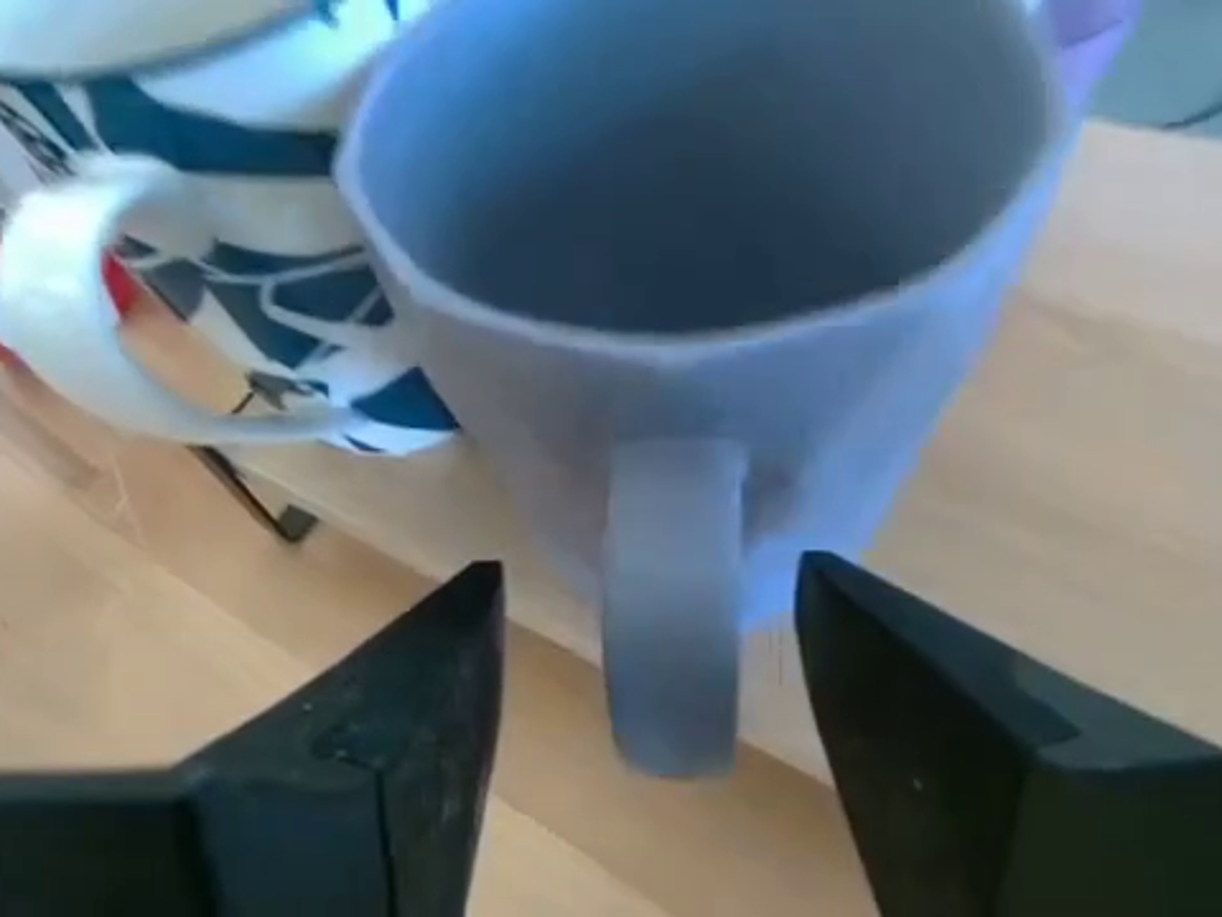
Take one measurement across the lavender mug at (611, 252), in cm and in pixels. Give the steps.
True size: about 8.8 cm
Edge pixels: (362, 104), (923, 439)
Size in the image = sqrt((923 - 362)^2 + (439 - 104)^2) = 653 px
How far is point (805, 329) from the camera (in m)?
0.082
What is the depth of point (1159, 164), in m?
0.217
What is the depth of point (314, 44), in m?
0.115
